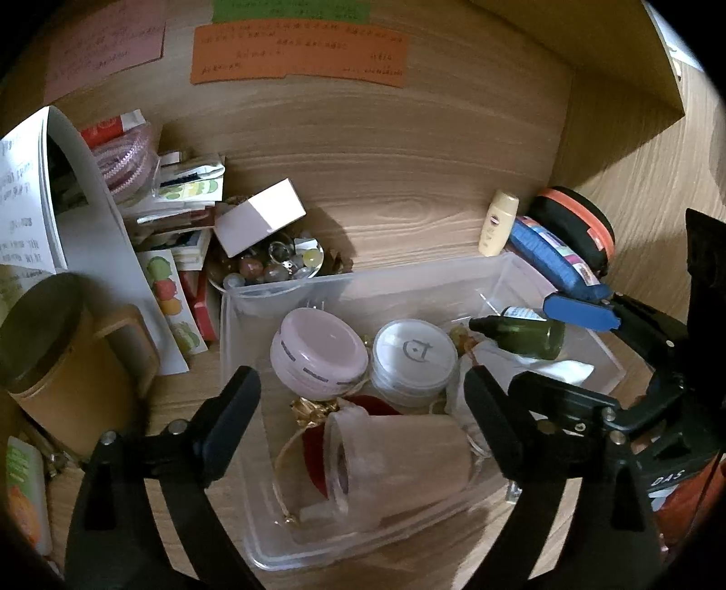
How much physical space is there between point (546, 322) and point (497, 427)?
139 millimetres

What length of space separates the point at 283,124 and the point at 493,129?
26.7 cm

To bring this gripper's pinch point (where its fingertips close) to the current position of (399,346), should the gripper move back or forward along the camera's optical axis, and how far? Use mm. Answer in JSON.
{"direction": "forward", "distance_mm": 71}

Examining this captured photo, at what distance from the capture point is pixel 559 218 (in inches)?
12.62

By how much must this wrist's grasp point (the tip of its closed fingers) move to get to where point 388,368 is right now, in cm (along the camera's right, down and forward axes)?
(1.8, 1.6, 5.5)

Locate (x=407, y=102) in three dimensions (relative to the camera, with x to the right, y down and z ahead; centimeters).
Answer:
(4.8, -20.3, 24.3)

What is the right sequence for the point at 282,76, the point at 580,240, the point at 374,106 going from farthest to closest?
the point at 580,240
the point at 374,106
the point at 282,76

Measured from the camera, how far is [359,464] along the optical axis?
101mm

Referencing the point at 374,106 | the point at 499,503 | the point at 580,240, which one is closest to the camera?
the point at 499,503

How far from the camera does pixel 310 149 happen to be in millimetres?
245

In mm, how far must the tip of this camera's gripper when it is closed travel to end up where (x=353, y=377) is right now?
35

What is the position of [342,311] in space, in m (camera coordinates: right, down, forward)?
(-0.015, 0.013, 0.212)

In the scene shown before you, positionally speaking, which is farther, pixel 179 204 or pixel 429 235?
pixel 429 235

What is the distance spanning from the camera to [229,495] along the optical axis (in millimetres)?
128

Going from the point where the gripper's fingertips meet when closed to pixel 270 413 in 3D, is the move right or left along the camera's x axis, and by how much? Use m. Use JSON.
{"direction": "left", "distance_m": 0.066}

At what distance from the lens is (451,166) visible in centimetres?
31.4

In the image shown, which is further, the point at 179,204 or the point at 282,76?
the point at 282,76

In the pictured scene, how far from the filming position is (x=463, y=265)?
0.226 meters

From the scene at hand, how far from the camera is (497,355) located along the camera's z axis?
0.612 feet

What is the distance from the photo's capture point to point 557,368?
0.149 meters

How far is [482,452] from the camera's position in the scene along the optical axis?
0.139 metres

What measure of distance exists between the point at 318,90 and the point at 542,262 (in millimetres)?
337

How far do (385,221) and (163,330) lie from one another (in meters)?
0.265

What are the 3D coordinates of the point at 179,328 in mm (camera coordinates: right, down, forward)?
(-140, 26, 179)

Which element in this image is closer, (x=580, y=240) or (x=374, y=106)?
(x=374, y=106)

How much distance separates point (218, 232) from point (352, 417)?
16.6 centimetres

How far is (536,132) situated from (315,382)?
1.472 feet
